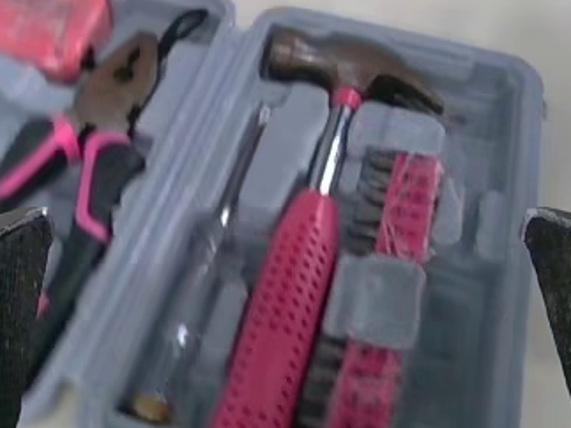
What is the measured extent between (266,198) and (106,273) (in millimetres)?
60

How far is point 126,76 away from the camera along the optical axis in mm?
267

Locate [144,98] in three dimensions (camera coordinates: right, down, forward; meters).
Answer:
(-0.055, -0.045, 0.263)

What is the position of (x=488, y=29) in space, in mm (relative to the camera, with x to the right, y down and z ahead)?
(95, -87, 327)

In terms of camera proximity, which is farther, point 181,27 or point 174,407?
point 181,27

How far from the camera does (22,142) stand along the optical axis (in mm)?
243

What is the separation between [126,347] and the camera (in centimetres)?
20.1

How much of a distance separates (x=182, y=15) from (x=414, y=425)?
186 millimetres

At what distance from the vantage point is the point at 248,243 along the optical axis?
9.34 inches

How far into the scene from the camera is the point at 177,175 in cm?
24.0

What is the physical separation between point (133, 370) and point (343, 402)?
61 mm

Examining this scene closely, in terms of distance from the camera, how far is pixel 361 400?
201 millimetres

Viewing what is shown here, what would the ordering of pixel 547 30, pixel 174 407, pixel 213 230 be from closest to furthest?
pixel 174 407 < pixel 213 230 < pixel 547 30

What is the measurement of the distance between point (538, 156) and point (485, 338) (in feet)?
0.257

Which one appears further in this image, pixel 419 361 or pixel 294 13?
pixel 294 13

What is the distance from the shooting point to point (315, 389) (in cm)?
20.7

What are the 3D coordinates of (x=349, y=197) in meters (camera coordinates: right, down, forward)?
(0.022, -0.006, 0.250)

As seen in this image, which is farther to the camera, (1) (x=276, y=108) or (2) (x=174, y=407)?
(1) (x=276, y=108)

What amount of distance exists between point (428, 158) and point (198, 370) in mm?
113

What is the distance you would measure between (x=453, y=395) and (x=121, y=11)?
0.682 ft

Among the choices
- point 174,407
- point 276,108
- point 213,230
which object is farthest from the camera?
point 276,108

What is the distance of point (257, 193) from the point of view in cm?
24.1

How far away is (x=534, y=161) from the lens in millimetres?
262
